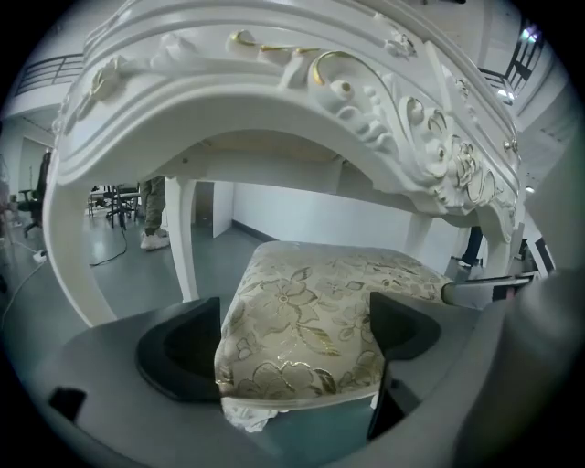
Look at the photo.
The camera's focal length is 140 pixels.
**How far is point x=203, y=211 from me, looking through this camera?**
Approximately 177.9 cm

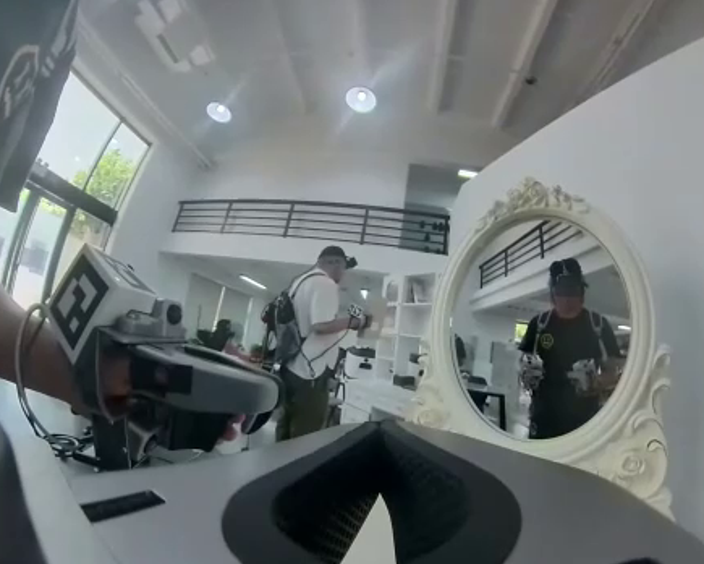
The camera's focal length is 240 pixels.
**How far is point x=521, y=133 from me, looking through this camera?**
Approximately 391.7 cm

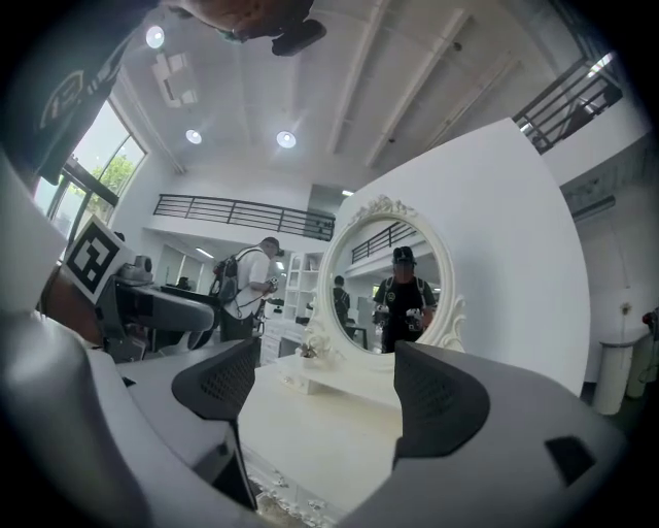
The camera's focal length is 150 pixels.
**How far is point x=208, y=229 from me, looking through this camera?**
Approximately 368.9 cm

